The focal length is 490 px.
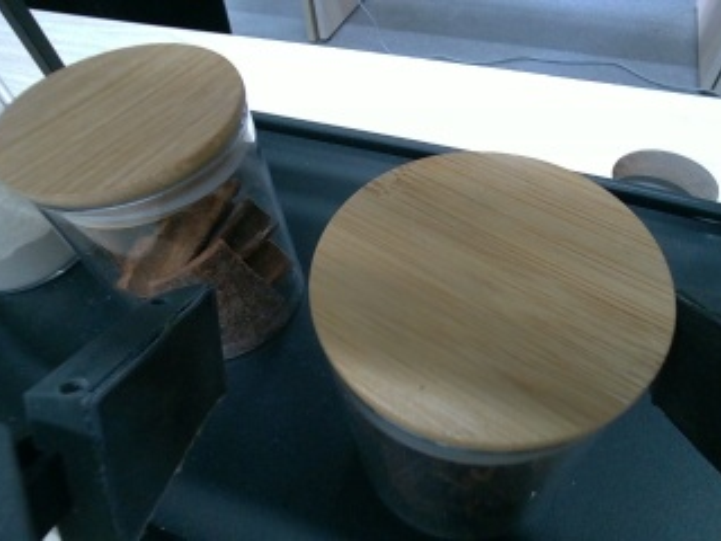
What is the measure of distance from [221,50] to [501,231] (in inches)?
12.91

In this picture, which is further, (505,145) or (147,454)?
(505,145)

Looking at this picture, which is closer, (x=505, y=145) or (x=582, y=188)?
(x=582, y=188)

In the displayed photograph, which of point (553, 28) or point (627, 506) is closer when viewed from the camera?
point (627, 506)

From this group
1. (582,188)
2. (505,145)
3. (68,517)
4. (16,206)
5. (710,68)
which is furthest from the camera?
(710,68)

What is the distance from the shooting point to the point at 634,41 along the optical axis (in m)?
1.53

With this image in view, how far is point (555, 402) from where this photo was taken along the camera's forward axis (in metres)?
0.08

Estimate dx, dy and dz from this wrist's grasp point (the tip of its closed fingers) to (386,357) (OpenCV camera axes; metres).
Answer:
(-0.011, 0.008, -0.027)

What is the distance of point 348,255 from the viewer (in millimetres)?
98

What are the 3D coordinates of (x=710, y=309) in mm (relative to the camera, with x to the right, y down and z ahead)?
(56, 6, 75)

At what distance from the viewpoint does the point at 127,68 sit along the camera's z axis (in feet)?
0.49

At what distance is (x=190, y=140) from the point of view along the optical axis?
0.409 ft

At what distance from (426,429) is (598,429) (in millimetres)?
27

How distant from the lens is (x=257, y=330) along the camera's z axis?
0.18 m

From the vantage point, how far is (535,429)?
7.5 centimetres

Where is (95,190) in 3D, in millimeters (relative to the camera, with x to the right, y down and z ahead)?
(-61, -19, 117)

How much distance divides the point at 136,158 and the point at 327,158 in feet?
0.45

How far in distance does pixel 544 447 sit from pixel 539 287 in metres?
0.03

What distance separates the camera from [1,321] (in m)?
0.21

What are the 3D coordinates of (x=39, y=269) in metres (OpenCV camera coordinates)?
(-0.134, 0.000, 0.212)

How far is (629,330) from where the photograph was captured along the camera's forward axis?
3.23 inches

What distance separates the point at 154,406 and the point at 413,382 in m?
0.04

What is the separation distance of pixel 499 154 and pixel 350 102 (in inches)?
8.25

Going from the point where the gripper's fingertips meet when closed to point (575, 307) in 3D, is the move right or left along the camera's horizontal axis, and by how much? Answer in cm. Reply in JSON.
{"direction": "right", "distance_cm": 2.3}

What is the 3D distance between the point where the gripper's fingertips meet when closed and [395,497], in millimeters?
55

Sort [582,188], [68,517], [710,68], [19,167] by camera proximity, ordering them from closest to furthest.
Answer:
[68,517] → [582,188] → [19,167] → [710,68]

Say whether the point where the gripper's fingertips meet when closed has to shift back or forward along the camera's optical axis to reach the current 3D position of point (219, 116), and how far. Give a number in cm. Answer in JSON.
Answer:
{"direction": "forward", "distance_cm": 1.8}
